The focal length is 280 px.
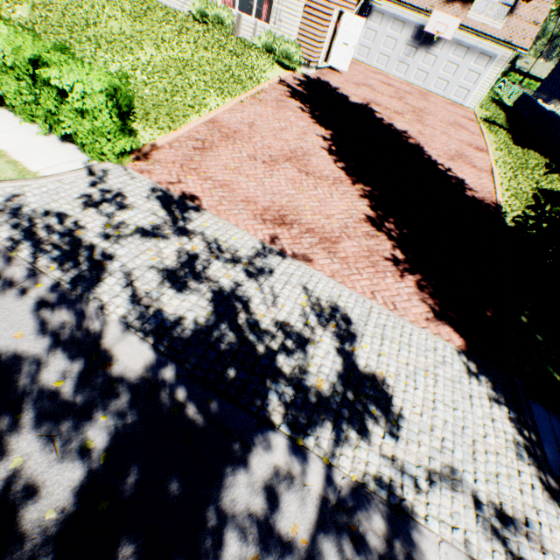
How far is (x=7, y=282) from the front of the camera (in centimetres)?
414

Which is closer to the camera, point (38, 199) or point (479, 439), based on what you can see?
point (479, 439)

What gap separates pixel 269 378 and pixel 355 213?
538cm

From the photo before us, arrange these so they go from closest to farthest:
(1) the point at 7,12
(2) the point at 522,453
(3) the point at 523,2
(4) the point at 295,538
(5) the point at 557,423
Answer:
(4) the point at 295,538 → (2) the point at 522,453 → (5) the point at 557,423 → (1) the point at 7,12 → (3) the point at 523,2

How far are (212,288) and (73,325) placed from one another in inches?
81.4

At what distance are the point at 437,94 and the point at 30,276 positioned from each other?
25662mm

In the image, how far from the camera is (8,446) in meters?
2.97

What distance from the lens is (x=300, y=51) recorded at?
12.5 metres

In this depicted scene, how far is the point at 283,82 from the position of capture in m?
12.3

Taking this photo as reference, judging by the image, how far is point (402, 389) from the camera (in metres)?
4.67

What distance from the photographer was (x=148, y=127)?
8203mm

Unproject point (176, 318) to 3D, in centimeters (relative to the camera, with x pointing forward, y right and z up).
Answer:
(444, -164, -62)

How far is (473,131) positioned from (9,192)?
1936 centimetres

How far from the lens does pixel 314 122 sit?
10539mm

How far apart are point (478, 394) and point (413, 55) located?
22687 mm

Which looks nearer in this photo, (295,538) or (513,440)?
(295,538)

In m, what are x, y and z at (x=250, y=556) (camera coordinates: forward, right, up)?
(2.91, -0.30, -2.87)

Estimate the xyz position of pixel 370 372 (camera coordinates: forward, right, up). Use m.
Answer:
(4.72, 1.53, -1.56)

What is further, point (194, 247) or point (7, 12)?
point (7, 12)

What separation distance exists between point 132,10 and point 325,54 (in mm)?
9099

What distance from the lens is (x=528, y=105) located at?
79.2ft

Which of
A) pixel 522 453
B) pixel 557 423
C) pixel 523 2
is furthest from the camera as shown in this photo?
pixel 523 2

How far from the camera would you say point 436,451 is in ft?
13.6
